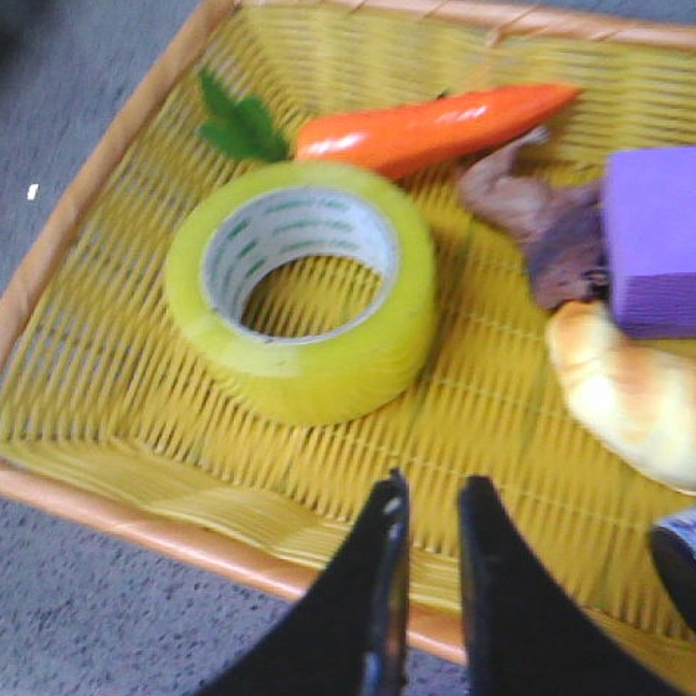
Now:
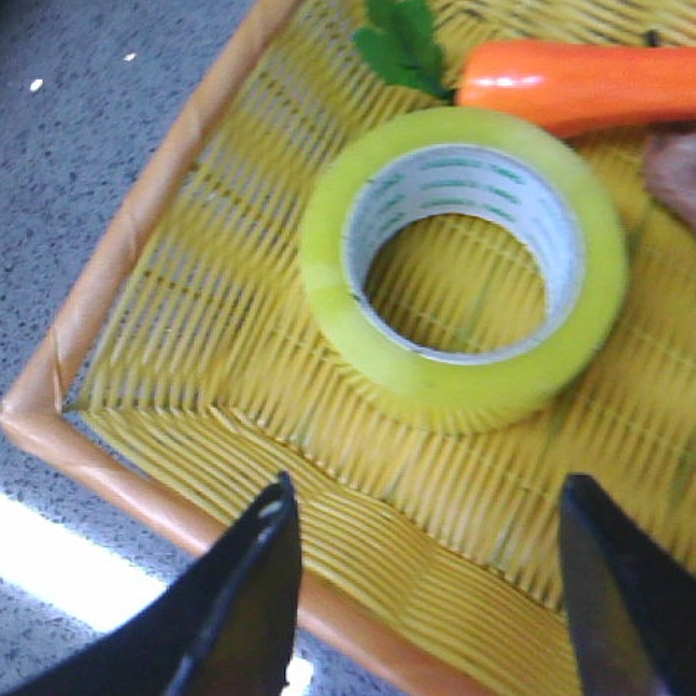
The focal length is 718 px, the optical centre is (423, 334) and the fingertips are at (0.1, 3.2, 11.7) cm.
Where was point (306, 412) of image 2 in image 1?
[199, 433]
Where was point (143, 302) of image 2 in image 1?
[39, 352]
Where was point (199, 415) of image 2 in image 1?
[100, 443]
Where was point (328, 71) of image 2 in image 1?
[189, 161]
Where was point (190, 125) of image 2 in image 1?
[68, 211]
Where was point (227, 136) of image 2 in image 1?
[102, 215]
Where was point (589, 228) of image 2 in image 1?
[400, 227]
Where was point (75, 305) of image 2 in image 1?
out of view
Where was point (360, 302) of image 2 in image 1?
[220, 314]
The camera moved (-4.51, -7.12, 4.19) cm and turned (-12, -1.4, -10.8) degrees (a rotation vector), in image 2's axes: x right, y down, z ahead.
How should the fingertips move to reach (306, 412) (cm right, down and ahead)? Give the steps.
Same point in image 1: (199, 433)
Lens distortion: small
Without the rotation = (199, 433) rotated by (12, 1.4, 10.8) degrees = (218, 241)
Parallax in y = 241 − 412 = -171 px
Pixels from centre = 241 − 334 = -93 px
Depth = (focal length × move down − pixels from centre × move ahead) / parallax = (718 × (-7.12) − (-93) × 4.19) / (-171) = (-5112.16 − (-389.67)) / (-171) = -4722.49 / (-171) = 27.6 cm
Right of the camera = (x − centre x) × depth / focal length = (306 − 423) × 27.6 / 718 = -4.5 cm
Down from the camera = (y − centre y) × depth / focal length = (412 − 334) × 27.6 / 718 = 3.0 cm
From the fingertips = (right, down, depth) − fingertips = (-4.5, 3.0, 27.6) − (0.1, 3.2, 11.7) = (-4.6, -0.2, 15.9) cm
Between the fingers? no
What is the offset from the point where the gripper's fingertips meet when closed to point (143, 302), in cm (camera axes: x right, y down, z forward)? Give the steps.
Same point in image 1: (39, 352)
Lens distortion: small
Without the rotation = (39, 352) rotated by (12, 1.4, 10.8) degrees = (69, 129)
Parallax in y = 129 − 302 = -173 px
Pixels from centre = 129 − 334 = -205 px
Depth = (focal length × move down − pixels from centre × move ahead) / parallax = (718 × (-7.12) − (-205) × 4.19) / (-173) = (-5112.16 − (-858.95)) / (-173) = -4253.21 / (-173) = 24.6 cm
Right of the camera = (x − centre x) × depth / focal length = (143 − 423) × 24.6 / 718 = -9.6 cm
Down from the camera = (y − centre y) × depth / focal length = (302 − 334) × 24.6 / 718 = -1.1 cm
From the fingertips = (right, down, depth) − fingertips = (-9.6, -1.1, 24.6) − (0.1, 3.2, 11.7) = (-9.7, -4.3, 12.9) cm
Between the fingers? no
